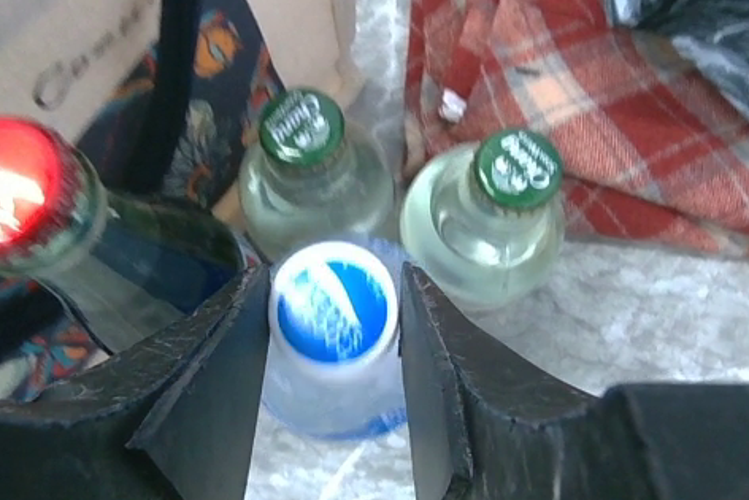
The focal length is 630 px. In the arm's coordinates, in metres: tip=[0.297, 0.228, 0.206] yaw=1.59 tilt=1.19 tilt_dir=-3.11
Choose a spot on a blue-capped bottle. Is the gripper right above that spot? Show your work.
Blue-capped bottle: pixel (334, 373)
Where the gripper would land: (332, 279)
Offset right in the image ~ 0.001 m
Offset up in the image ~ -0.022 m
Image right, in the arm's axes = (cos(yaw), sin(yaw)) = (cos(1.59), sin(1.59)) = (-0.019, 1.000)
Image up, in the arm's axes = (-sin(yaw), cos(yaw)) = (-1.000, -0.019)
Move = offset right * image right + offset up * image up = 0.001 * (-0.019, 1.000) + (-0.022) * (-1.000, -0.019) = (0.022, 0.001) m
Target = tip + move = (0.297, 0.228) + (0.022, 0.001) = (0.319, 0.229) m
Distance to move = sqrt(0.022**2 + 0.001**2) = 0.022 m
Lined up (within 0.02 m)? 0.022 >= 0.02, so no
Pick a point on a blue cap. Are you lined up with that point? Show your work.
Blue cap: pixel (334, 305)
Where the gripper would land: (332, 279)
Offset right in the image ~ 0.001 m
Offset up in the image ~ -0.008 m
Image right, in the arm's axes = (cos(yaw), sin(yaw)) = (cos(1.59), sin(1.59)) = (-0.019, 1.000)
Image up, in the arm's axes = (-sin(yaw), cos(yaw)) = (-1.000, -0.019)
Move = offset right * image right + offset up * image up = 0.001 * (-0.019, 1.000) + (-0.008) * (-1.000, -0.019) = (0.008, 0.001) m
Target = tip + move = (0.297, 0.228) + (0.008, 0.001) = (0.305, 0.229) m
Distance to move = sqrt(0.008**2 + 0.001**2) = 0.008 m
Lined up (within 0.02 m)? 0.008 < 0.02, so yes
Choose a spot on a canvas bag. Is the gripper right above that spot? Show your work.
Canvas bag: pixel (34, 38)
Where the gripper would land: (332, 279)
Offset right in the image ~ -0.067 m
Offset up in the image ~ 0.051 m
Image right, in the arm's axes = (cos(yaw), sin(yaw)) = (cos(1.59), sin(1.59)) = (-0.019, 1.000)
Image up, in the arm's axes = (-sin(yaw), cos(yaw)) = (-1.000, -0.019)
Move = offset right * image right + offset up * image up = -0.067 * (-0.019, 1.000) + 0.051 * (-1.000, -0.019) = (-0.050, -0.068) m
Target = tip + move = (0.297, 0.228) + (-0.050, -0.068) = (0.247, 0.160) m
Distance to move = sqrt((-0.050)**2 + (-0.068)**2) = 0.084 m
Lined up (within 0.02 m)? 0.084 >= 0.02, so no
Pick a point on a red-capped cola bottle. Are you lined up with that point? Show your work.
Red-capped cola bottle: pixel (13, 199)
Where the gripper would land: (332, 279)
Offset right in the image ~ -0.052 m
Offset up in the image ~ 0.005 m
Image right, in the arm's axes = (cos(yaw), sin(yaw)) = (cos(1.59), sin(1.59)) = (-0.019, 1.000)
Image up, in the arm's axes = (-sin(yaw), cos(yaw)) = (-1.000, -0.019)
Move = offset right * image right + offset up * image up = -0.052 * (-0.019, 1.000) + 0.005 * (-1.000, -0.019) = (-0.004, -0.052) m
Target = tip + move = (0.297, 0.228) + (-0.004, -0.052) = (0.293, 0.176) m
Distance to move = sqrt((-0.004)**2 + (-0.052)**2) = 0.052 m
Lined up (within 0.02 m)? 0.052 >= 0.02, so no
